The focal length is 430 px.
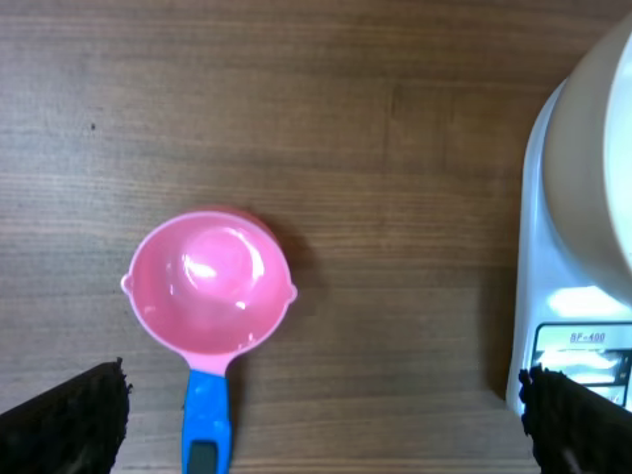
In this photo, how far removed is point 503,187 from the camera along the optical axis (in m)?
0.252

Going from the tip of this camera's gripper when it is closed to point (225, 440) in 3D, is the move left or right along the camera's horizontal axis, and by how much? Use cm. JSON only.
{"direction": "left", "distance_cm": 5.0}

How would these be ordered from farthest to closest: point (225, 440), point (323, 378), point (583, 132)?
point (323, 378) > point (225, 440) > point (583, 132)

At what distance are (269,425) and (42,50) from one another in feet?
0.771

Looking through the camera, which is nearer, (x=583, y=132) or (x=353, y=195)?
(x=583, y=132)

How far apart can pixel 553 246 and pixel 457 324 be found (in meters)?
0.070

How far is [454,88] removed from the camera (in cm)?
24.5

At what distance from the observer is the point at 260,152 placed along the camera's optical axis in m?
0.237

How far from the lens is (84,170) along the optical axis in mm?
229

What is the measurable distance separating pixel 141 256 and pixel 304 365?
0.110 metres

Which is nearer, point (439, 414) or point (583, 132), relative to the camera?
point (583, 132)

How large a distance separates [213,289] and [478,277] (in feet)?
0.507

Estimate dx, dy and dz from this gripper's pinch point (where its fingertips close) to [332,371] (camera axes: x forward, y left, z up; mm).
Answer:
(152, -6, -44)

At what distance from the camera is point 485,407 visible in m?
0.259

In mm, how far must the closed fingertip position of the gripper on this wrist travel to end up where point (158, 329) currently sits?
132

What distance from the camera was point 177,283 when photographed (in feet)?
0.736

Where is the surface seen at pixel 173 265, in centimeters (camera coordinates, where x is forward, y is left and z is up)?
(22.2, 7.3, -1.5)

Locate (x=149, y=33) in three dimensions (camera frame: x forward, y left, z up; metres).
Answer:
(0.229, 0.088, 0.107)

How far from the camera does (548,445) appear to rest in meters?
0.087

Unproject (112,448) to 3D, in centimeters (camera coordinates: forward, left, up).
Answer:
(9.2, 4.3, -4.5)

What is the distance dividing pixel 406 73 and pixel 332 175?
73 millimetres

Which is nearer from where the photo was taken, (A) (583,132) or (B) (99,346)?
(A) (583,132)

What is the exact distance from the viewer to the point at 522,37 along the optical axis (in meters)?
0.248

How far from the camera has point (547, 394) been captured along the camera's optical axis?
8.9 centimetres

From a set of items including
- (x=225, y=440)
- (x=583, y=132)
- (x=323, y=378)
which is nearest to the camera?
(x=583, y=132)

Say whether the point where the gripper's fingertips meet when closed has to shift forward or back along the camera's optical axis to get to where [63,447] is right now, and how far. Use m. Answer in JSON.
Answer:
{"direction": "back", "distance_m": 0.017}

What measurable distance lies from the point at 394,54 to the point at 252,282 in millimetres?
151
